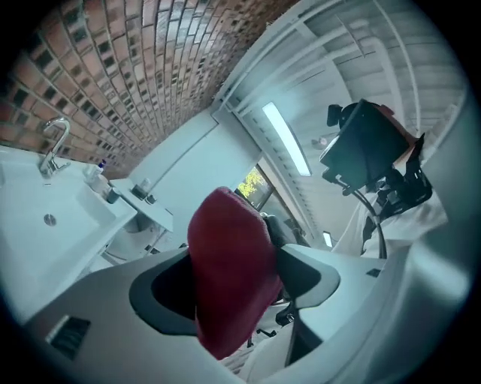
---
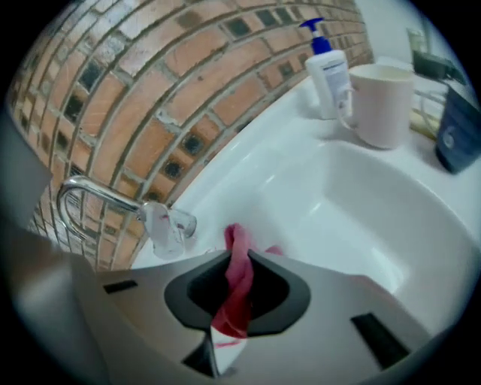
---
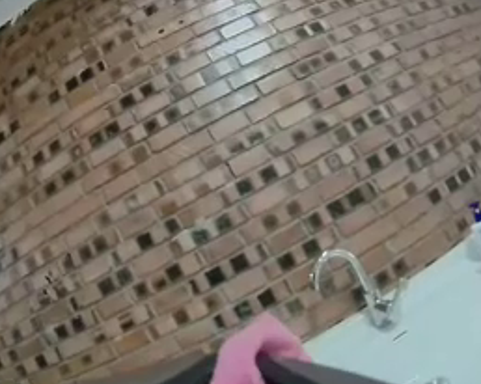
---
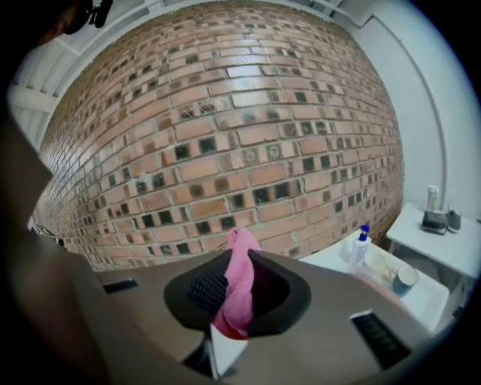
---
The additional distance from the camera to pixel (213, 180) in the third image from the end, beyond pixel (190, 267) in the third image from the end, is 0.16 metres.
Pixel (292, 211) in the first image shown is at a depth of 3.28 metres.
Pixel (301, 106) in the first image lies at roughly 1.30 metres from the camera.
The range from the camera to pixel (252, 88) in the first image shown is 1.45 metres.
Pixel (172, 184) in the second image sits 0.22 metres from the camera.
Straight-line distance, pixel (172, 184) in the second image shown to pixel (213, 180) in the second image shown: 0.09 metres.
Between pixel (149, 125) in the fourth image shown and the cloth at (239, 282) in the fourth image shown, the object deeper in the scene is pixel (149, 125) in the fourth image shown.
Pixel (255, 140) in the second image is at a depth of 0.21 metres.
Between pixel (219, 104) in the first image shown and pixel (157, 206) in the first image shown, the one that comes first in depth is pixel (157, 206) in the first image shown.
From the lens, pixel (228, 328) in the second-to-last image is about 0.74 metres away.
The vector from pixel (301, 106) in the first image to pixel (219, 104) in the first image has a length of 1.39 metres.
